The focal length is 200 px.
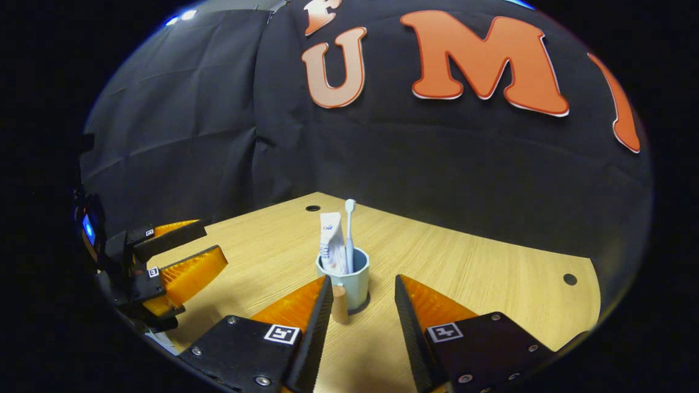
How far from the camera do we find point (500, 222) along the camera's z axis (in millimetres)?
368

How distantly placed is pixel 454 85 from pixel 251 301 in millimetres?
612

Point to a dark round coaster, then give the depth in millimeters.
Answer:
[364,306], 293 millimeters

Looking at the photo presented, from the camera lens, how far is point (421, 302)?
9.5cm

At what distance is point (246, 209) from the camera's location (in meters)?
0.780

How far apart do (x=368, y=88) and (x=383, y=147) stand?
184 millimetres

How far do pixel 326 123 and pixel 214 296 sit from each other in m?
0.606

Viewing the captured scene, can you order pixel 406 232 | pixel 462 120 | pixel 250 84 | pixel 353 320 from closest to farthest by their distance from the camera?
pixel 353 320 < pixel 462 120 < pixel 406 232 < pixel 250 84

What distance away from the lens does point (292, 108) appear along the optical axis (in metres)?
0.658

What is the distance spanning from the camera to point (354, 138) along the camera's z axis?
21.09 inches

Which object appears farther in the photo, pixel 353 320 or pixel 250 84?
pixel 250 84

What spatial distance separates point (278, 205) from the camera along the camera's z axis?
0.767 metres

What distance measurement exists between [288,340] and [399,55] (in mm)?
519

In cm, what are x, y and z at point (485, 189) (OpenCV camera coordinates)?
(30.0, -1.8, 36.3)

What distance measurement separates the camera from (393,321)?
256 mm

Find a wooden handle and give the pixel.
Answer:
(339, 304)

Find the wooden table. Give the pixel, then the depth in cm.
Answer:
(487, 276), 32.3 cm

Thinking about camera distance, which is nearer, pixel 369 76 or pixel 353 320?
pixel 353 320

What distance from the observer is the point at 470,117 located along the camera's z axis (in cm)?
31.1

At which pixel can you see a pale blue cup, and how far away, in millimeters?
(351,283), 243 millimeters

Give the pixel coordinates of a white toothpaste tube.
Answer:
[330,249]

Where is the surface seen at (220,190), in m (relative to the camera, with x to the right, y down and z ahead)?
(-0.576, -0.029, 0.743)
